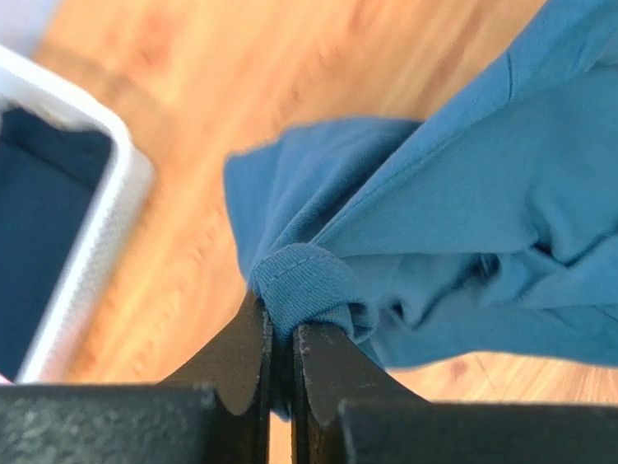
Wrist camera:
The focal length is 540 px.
Say the depth of the shirt at pixel (x=315, y=285). Use meters. Just the number.

0.113

The surface at (x=363, y=25) vs the surface at (x=3, y=397): is the first one farther from the camera? Answer yes or no.

yes

Which lies at the greater depth: the surface at (x=218, y=382) or the surface at (x=159, y=238)?

surface at (x=159, y=238)

quick q: the surface at (x=118, y=9) under 1 m from the cam? Answer yes or no.

yes

what depth is the surface at (x=197, y=310) at
Use meters. Just the number.

0.543

how far between the surface at (x=65, y=254) and the shirt at pixel (x=315, y=285)
Use meters. Just the number.

0.505

